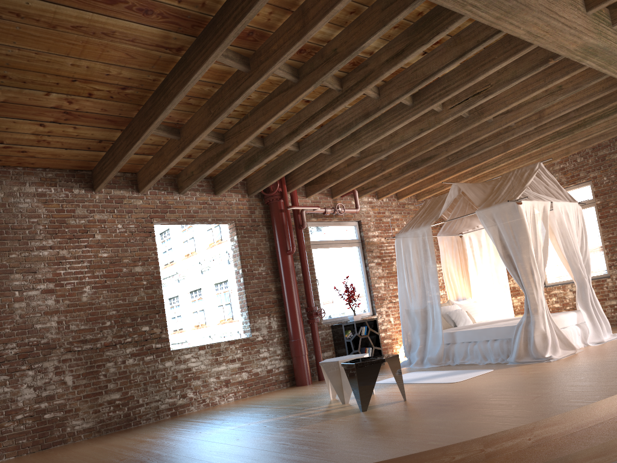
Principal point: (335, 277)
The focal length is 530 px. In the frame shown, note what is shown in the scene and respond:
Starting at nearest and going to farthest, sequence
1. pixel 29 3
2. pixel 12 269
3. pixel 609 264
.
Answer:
pixel 29 3 < pixel 12 269 < pixel 609 264

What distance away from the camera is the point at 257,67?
16.2 ft

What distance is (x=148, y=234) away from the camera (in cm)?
733

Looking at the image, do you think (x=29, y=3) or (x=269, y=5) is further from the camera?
(x=269, y=5)

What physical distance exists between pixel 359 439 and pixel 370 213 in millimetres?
6536

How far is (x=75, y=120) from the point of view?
5578mm

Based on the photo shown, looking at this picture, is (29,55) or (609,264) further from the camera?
(609,264)

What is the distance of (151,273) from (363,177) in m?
3.80

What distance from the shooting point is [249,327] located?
321 inches

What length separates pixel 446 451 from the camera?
11.8ft

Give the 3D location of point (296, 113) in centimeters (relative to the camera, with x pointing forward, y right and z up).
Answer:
(645, -48, 199)

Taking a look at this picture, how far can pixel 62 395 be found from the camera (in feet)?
20.8

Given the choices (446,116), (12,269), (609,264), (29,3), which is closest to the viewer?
(29,3)

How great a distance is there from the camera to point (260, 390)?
806 cm

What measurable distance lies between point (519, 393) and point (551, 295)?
19.6 feet

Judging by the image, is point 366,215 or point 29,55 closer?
point 29,55

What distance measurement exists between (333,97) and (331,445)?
3754 millimetres

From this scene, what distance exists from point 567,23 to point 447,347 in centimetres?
463

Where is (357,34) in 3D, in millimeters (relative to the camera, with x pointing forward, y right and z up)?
(4752, 188, 2170)

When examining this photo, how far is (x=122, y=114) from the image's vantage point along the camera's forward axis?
5638 mm

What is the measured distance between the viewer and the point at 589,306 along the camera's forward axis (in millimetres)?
7776

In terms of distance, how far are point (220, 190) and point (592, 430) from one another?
5.95m

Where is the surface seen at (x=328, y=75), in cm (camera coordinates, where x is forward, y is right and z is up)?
(512, -7, 195)
